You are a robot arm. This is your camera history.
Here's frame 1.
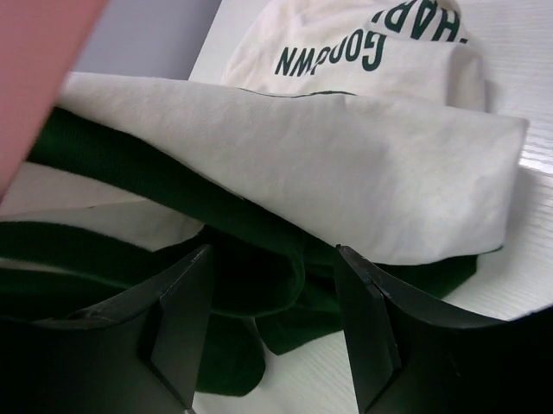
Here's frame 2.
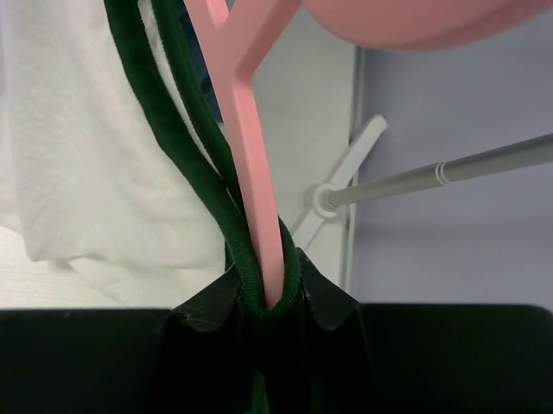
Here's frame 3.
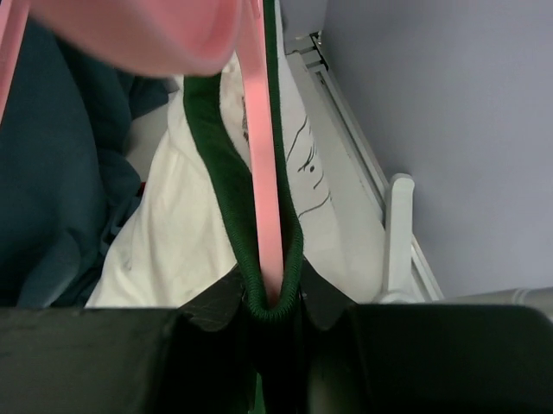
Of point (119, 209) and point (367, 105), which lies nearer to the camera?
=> point (119, 209)
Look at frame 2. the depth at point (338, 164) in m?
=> 0.576m
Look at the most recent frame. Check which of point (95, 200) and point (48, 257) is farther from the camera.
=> point (95, 200)
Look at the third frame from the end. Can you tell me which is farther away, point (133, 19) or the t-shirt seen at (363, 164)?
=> point (133, 19)
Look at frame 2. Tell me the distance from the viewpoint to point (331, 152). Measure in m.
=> 0.583m
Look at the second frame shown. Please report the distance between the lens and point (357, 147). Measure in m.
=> 0.578m
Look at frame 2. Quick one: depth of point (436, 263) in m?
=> 0.457m
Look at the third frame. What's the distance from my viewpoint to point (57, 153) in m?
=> 0.328m
